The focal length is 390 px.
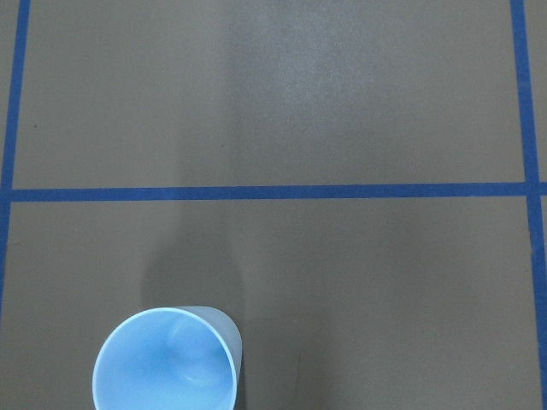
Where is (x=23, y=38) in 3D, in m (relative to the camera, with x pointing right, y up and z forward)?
(-0.206, 0.136, 0.323)

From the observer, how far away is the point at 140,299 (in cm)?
29.0

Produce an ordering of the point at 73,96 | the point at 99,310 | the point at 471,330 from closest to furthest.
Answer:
1. the point at 471,330
2. the point at 99,310
3. the point at 73,96

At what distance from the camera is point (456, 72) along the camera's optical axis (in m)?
0.291

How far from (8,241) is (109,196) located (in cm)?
8.7

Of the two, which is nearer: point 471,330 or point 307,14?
point 471,330

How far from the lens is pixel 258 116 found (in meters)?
0.299

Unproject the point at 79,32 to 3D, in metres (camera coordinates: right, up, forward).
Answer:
(-0.158, 0.140, 0.320)

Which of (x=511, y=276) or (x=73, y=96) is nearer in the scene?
(x=511, y=276)

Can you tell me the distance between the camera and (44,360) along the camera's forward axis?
29.0cm

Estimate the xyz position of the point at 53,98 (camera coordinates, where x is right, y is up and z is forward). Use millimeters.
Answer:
(-176, 84, 315)

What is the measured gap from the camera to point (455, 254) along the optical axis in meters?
0.276

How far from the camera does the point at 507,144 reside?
0.923ft

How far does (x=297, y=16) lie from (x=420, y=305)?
0.767 feet

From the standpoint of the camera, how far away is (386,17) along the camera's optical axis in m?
0.300

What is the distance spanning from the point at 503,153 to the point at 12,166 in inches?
14.64

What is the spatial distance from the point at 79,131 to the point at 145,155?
5.8 cm

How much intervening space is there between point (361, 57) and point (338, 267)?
158 mm

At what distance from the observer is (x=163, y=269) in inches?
11.47

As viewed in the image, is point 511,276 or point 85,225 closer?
point 511,276

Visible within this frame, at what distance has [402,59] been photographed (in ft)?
0.968

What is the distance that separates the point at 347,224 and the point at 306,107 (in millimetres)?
93

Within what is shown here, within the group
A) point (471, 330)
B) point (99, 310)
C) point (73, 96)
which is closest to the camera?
point (471, 330)
